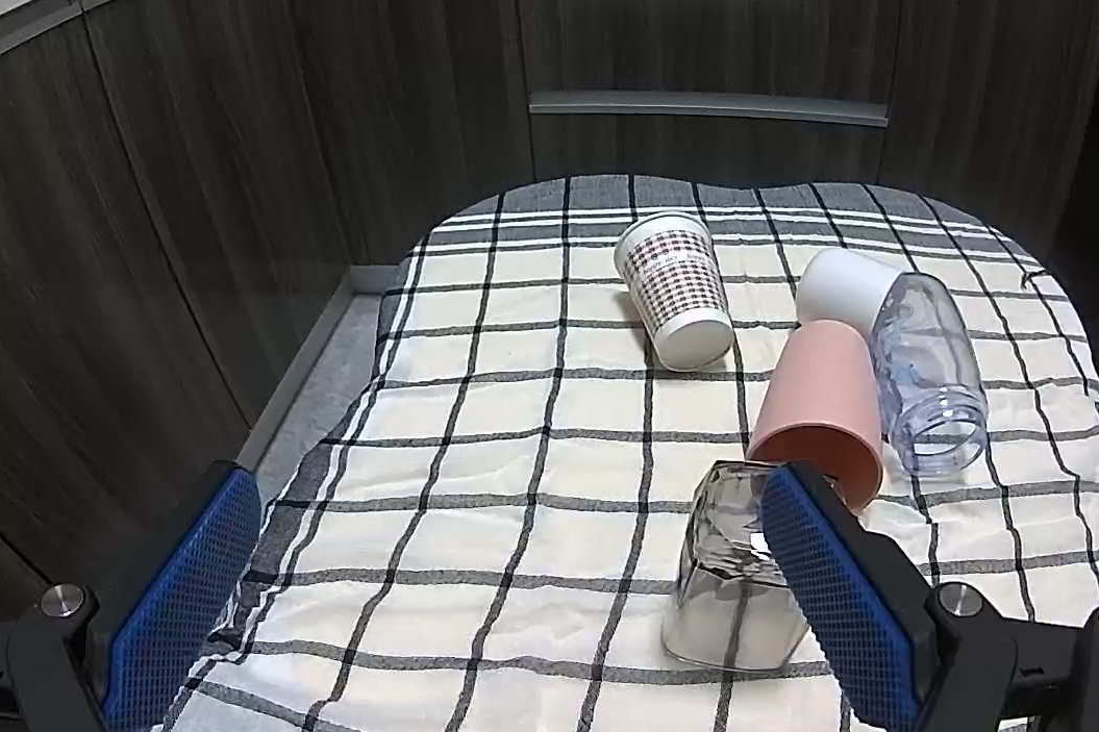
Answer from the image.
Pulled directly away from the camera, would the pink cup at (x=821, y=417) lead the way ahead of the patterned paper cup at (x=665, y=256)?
No
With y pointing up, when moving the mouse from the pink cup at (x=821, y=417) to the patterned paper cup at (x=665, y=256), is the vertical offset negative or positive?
Positive
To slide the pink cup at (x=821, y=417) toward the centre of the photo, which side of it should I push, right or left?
Right
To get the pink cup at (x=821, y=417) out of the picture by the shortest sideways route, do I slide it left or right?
Right
